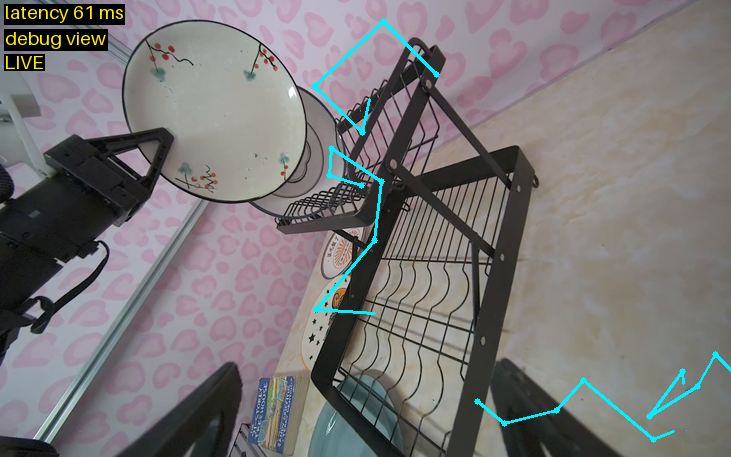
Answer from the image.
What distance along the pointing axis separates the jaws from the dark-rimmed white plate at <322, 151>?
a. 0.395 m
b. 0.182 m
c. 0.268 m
a. 0.395 m
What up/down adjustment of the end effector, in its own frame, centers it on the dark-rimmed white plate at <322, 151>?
0.002 m up.
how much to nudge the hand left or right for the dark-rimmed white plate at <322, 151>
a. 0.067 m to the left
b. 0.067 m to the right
a. 0.067 m to the left
